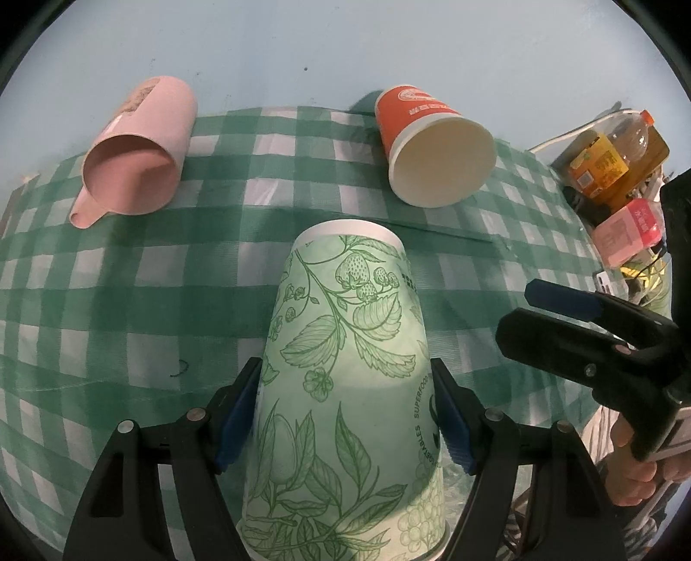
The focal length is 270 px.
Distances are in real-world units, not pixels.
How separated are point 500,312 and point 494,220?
89mm

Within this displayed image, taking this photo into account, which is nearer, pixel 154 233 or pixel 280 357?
pixel 280 357

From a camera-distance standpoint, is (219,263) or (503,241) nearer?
(219,263)

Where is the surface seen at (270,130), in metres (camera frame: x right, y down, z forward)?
(-0.061, -0.131, 0.180)

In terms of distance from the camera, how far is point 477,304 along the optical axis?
0.540ft

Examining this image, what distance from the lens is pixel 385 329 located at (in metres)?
0.09

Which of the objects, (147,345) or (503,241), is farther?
(503,241)

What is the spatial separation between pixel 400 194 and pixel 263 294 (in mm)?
111

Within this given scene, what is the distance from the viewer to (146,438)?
0.06m

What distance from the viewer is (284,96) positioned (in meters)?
0.19

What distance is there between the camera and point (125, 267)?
4.61 inches

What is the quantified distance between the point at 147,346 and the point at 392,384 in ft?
0.40

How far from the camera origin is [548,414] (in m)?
0.15

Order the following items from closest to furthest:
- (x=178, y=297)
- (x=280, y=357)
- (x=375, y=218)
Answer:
(x=280, y=357)
(x=178, y=297)
(x=375, y=218)

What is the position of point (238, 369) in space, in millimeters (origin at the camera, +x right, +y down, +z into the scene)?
(-52, 37, 118)

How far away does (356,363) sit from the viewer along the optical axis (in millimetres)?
84

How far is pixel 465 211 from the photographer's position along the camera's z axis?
0.20 meters

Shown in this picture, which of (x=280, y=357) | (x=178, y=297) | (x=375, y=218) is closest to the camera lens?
(x=280, y=357)

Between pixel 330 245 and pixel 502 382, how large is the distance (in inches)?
5.62

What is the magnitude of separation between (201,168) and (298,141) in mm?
77

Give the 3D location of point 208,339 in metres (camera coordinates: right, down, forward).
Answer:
(-0.068, 0.023, 0.119)

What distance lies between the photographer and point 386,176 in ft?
0.62

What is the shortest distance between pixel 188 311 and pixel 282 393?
7.5 centimetres
